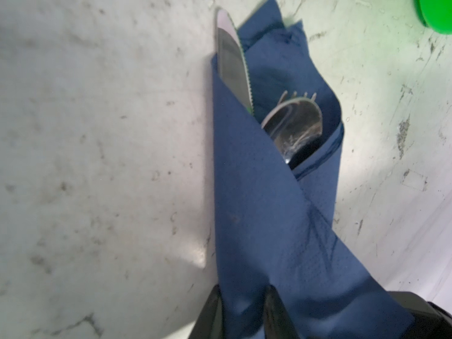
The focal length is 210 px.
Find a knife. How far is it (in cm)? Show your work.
Location: (231, 63)
Endpoints: (217, 64), (245, 58)
Size in pixels = √((245 - 217)² + (64 - 58)²) = 29 px
Real size ≈ 1.1 cm
Distance from the camera = focal length · real size / size in pixels = 210 · 1.1 / 29 = 8.0 cm
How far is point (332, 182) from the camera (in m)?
0.116
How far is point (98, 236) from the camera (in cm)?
6.8
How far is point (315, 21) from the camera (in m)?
0.093
